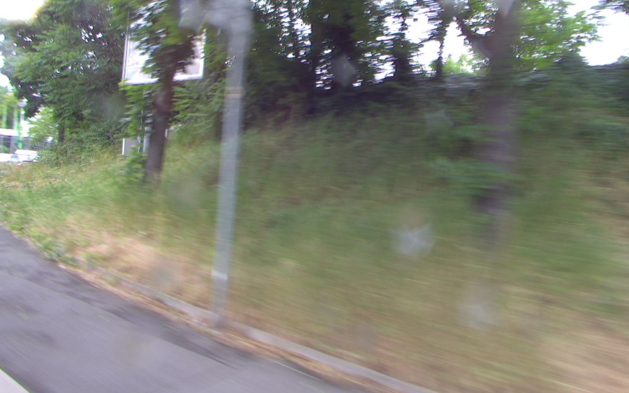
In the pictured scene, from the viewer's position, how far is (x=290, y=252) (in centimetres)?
512

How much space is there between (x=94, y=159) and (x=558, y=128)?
14.4 m

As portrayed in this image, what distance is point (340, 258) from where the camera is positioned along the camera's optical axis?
15.5ft

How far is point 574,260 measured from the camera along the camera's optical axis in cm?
423

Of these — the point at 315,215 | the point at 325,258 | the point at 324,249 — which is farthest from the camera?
the point at 315,215

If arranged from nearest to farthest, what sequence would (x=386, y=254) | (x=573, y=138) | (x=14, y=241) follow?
(x=386, y=254) → (x=573, y=138) → (x=14, y=241)

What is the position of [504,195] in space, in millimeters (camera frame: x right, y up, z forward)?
(1893, 11, 4567)

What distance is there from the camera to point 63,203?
965 cm

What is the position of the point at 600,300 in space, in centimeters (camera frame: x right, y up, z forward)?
(244, -85, 390)

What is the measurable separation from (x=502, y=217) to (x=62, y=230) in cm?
677

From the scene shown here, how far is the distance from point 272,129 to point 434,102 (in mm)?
4614

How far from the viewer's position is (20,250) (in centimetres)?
728

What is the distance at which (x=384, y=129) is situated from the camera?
28.6ft

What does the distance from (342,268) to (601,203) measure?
3713mm

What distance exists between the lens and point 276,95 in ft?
40.7

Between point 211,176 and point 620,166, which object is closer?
point 620,166

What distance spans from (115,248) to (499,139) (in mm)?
5059

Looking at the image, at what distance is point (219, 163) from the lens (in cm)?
976

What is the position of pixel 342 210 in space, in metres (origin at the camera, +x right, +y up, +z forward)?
(0.42, -0.19, 6.81)

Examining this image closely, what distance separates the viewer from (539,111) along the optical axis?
8.19 meters

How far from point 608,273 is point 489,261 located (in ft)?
3.29

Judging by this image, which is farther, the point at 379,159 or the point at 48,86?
the point at 48,86

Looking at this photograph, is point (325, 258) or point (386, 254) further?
point (386, 254)
